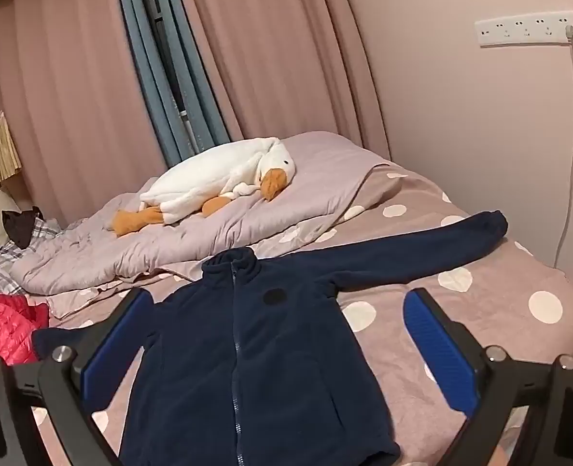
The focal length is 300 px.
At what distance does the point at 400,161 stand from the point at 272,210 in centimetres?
104.0

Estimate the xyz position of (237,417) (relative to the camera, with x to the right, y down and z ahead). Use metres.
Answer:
(-0.066, 0.258, 0.350)

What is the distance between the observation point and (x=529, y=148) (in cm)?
65.6

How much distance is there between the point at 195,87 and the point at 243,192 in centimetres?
78.5

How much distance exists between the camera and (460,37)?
2.346 feet

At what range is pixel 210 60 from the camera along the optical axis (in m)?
1.266

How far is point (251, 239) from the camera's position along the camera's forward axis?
2.638 ft

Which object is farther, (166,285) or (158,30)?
(158,30)

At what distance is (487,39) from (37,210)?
7.348 ft

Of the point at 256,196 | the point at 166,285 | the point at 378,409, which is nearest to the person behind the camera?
the point at 378,409

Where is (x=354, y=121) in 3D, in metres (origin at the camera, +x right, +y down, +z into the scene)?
(0.378, -0.609, 1.530)

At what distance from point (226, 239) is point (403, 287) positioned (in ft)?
1.578

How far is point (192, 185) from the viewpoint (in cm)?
94.2

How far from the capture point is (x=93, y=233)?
1.174 m

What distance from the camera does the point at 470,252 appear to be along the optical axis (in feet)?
1.587

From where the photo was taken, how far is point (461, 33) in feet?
2.284

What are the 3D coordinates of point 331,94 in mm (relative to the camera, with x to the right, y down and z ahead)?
(247, -742, 1467)

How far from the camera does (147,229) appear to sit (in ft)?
2.974

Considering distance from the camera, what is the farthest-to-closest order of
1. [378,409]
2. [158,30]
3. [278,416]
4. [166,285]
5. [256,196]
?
[158,30]
[256,196]
[166,285]
[278,416]
[378,409]

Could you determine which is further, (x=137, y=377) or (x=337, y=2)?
(x=337, y=2)

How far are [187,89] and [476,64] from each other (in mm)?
1314

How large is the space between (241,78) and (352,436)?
149.6 centimetres

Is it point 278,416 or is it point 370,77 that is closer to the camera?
point 278,416
